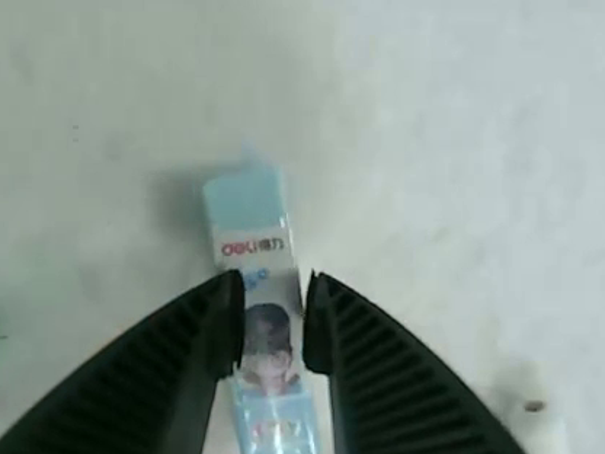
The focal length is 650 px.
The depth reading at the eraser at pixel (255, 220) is 14 cm.
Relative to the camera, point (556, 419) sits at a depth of 16 cm.
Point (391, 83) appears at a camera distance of 15 cm.
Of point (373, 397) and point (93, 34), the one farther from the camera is point (93, 34).
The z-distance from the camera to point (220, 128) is 15 cm.
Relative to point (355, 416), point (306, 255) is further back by 5 cm.
